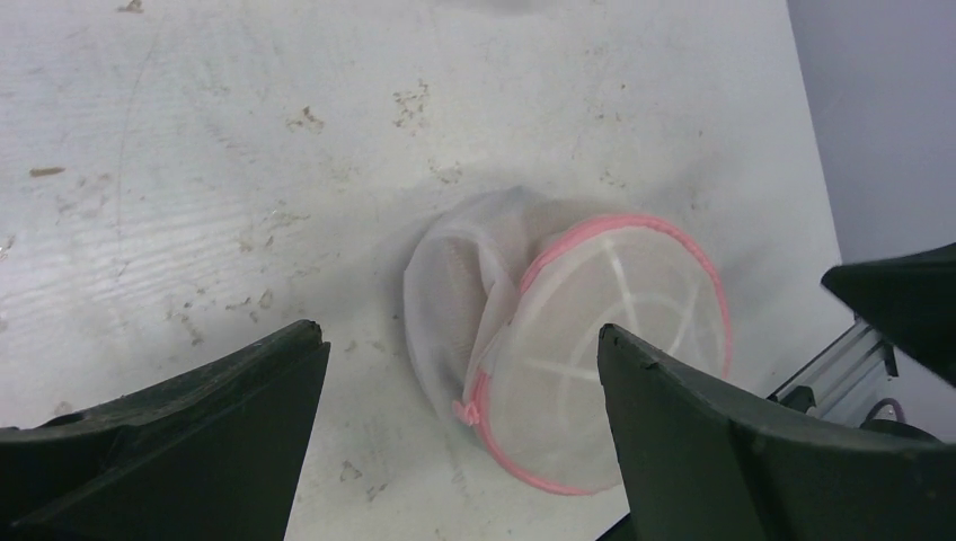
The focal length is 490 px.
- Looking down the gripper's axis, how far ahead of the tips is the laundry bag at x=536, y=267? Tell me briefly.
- 6.5 centimetres ahead.
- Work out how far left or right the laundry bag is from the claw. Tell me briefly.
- Something like 3.2 centimetres to the right.
